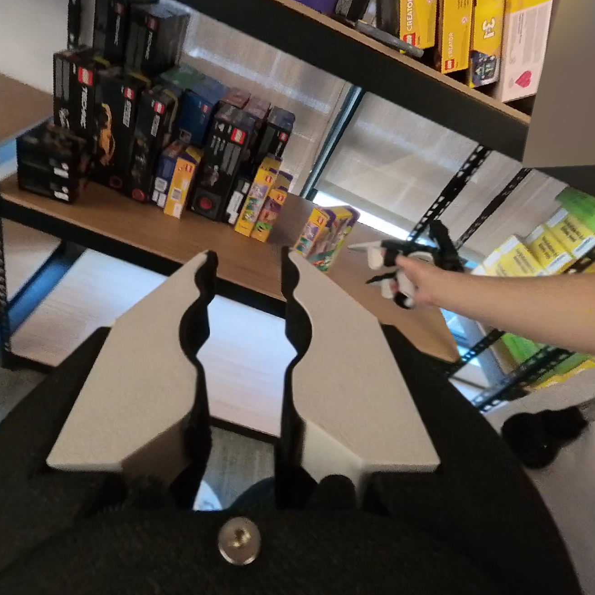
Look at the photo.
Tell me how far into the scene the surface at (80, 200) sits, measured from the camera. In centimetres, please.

approximately 79 centimetres

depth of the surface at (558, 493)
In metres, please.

approximately 0.29 metres

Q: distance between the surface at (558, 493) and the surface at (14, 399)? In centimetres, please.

approximately 130 centimetres

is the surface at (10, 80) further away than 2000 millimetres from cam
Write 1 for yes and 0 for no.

0

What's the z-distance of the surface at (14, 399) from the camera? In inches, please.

approximately 40 inches

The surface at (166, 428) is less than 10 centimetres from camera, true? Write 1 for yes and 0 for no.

1

